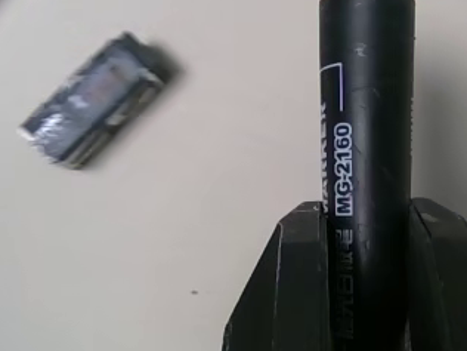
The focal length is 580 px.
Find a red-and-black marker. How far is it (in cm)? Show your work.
Location: (365, 9)
Opposite edges: (325, 211), (407, 211)
Apparent size = 407 − 325 = 82 px
True size ≈ 1.6 cm
Depth = focal length × true size ÷ apparent size = 580 × 1.6 ÷ 82 = 11.3 cm
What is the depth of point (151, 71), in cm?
17.3
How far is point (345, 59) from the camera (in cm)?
10.7
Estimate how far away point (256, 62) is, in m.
0.18
